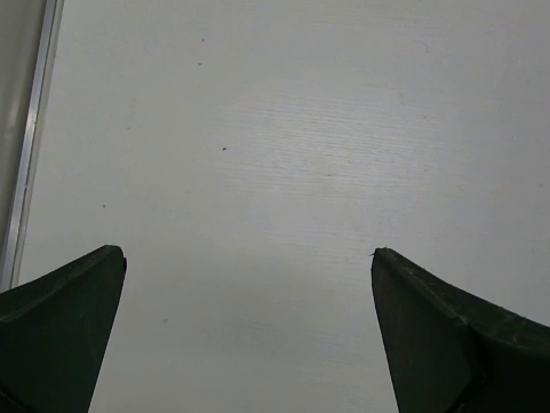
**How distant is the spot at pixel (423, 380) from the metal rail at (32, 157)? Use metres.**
0.466 m.

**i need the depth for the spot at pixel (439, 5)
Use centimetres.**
47.5 cm.

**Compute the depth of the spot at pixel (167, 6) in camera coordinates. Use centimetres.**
47.5 cm.

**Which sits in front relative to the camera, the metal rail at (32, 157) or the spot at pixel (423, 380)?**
The spot at pixel (423, 380).

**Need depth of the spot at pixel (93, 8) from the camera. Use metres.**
0.475 m.

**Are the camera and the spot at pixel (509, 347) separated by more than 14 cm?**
No.

